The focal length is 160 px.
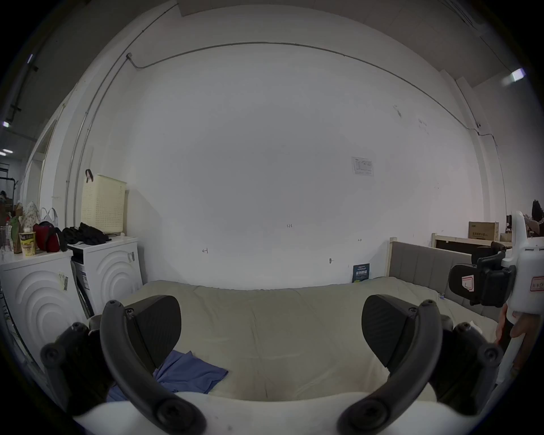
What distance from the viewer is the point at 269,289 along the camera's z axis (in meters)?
1.100

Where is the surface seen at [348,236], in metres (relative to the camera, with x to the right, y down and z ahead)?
(0.623, 0.151, 1.216)

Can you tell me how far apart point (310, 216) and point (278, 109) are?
37.75 inches

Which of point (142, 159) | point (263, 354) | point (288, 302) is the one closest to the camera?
point (263, 354)

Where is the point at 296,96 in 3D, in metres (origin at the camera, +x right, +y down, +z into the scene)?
(0.226, -1.125, 1.198)

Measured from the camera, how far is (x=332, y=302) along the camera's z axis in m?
0.858

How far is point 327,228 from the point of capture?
1206 millimetres

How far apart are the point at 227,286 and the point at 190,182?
2.824ft

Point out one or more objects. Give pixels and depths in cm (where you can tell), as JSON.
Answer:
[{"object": "shirt", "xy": [189, 375]}, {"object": "bed", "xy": [280, 332], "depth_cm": 60.1}]

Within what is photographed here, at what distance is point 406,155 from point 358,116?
2.218 feet

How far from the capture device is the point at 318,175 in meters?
1.204

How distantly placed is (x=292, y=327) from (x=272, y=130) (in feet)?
4.401

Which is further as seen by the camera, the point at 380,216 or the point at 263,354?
the point at 380,216

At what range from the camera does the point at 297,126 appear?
1197 mm

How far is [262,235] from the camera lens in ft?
3.858

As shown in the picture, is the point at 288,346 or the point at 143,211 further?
the point at 143,211

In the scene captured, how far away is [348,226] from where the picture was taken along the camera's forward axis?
47.87 inches

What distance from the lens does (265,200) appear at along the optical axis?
1.181m
